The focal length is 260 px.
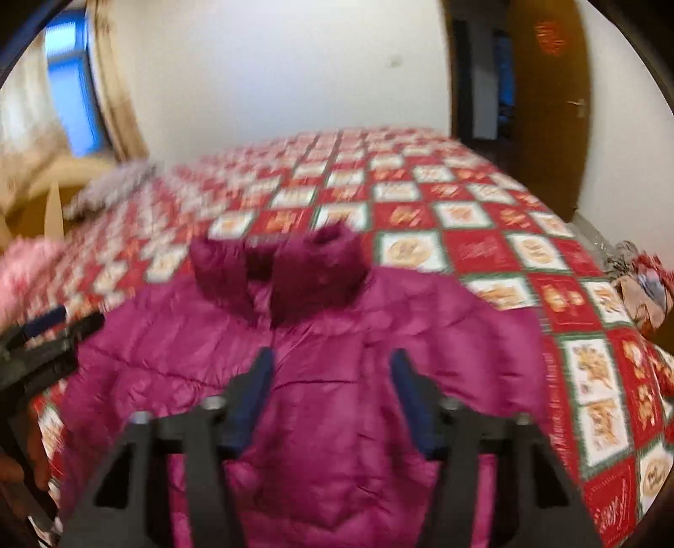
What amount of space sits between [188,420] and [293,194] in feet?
1.498

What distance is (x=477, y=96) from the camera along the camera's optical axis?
2.259m

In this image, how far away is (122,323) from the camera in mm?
226

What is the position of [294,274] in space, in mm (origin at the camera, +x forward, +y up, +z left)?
(200, 12, 26)

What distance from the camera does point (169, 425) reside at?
6.6cm

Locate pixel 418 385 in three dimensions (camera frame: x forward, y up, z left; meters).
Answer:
(0.088, -0.036, -0.034)

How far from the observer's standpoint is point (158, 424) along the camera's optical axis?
0.216ft

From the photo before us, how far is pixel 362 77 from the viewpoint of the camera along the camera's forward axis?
1.313 m

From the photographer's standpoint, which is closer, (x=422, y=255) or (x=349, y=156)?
(x=422, y=255)

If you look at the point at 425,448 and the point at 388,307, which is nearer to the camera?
the point at 425,448

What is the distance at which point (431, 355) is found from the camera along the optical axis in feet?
0.542

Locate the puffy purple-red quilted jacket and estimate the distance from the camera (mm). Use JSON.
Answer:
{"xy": [337, 379], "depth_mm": 166}

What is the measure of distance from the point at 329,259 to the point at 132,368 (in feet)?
0.706

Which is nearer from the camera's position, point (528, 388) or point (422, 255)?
point (528, 388)

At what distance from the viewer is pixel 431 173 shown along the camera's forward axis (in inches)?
18.50

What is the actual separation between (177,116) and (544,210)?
2.195 metres

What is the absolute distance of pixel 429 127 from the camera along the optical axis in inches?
60.38

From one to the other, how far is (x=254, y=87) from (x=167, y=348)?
1.870 meters
